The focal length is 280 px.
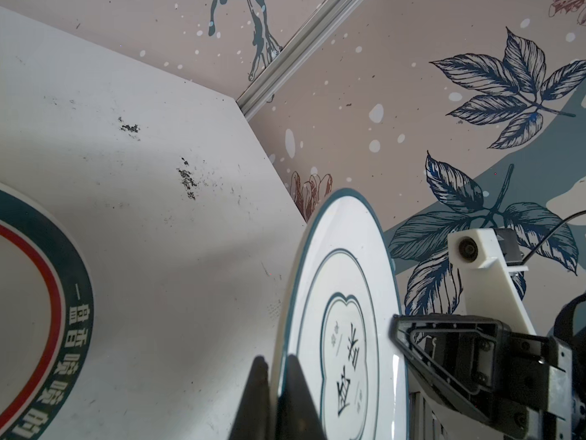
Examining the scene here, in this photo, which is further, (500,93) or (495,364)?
(500,93)

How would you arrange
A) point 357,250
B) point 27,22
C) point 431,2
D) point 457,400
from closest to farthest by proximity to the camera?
point 357,250, point 457,400, point 27,22, point 431,2

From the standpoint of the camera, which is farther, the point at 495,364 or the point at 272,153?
the point at 272,153

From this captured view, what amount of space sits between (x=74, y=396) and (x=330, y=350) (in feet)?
0.57

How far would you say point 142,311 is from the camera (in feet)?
0.79

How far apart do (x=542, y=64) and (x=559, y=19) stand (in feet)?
0.20

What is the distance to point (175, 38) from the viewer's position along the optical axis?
0.46 metres

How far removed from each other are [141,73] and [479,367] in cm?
51.9

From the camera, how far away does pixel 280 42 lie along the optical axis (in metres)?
0.61

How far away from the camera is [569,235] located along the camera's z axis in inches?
19.07

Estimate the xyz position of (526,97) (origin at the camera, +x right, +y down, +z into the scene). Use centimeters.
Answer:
(37.8, -18.8, 48.3)

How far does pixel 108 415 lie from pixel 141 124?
305 millimetres

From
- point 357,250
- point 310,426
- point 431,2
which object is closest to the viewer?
point 310,426

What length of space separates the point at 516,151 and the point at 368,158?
0.24 m

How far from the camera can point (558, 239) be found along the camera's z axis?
491 millimetres

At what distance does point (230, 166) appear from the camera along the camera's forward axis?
48.4 centimetres

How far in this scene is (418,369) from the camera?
222mm

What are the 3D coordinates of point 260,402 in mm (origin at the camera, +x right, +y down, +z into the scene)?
(-9, 43, 74)

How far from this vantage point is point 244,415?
7.0 centimetres

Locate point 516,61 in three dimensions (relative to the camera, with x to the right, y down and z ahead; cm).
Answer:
(36.4, -24.4, 48.2)

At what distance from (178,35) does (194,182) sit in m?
0.26

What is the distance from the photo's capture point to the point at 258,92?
677 millimetres
